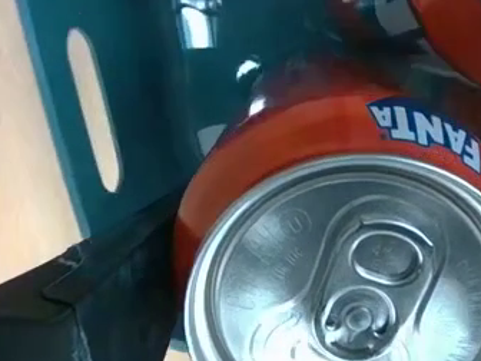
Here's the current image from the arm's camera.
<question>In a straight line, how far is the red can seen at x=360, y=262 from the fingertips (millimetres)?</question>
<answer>36 millimetres.</answer>
